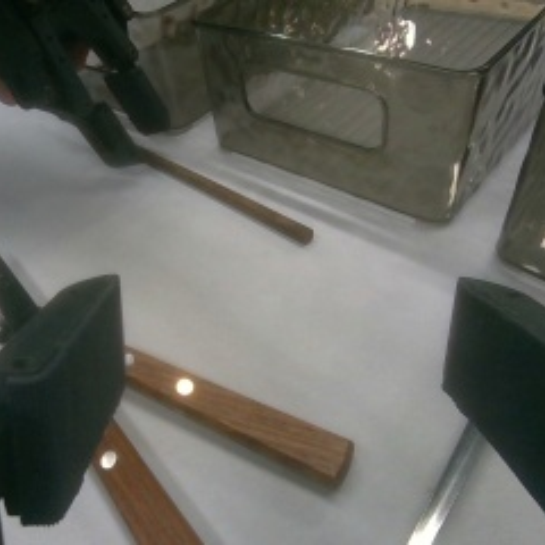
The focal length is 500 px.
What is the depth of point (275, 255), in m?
0.237
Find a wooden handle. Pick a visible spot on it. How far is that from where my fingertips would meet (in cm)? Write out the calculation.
Where the fingertips would meet: at (279, 301), depth ≈ 11.2 cm
Wooden handle: at (303, 446), depth ≈ 16.0 cm
Ahead = object depth - fingertip depth = 16.0 - 11.2 = 4.8 cm
Right of the fingertips ≈ 1.2 cm
Down from the fingertips ≈ 5.0 cm
Distance = sqrt(ahead^2 + right^2 + down^2) = sqrt(4.8^2 + 1.2^2 + 5.0^2) = 7.0 cm
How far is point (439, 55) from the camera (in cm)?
35.5
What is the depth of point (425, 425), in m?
0.170
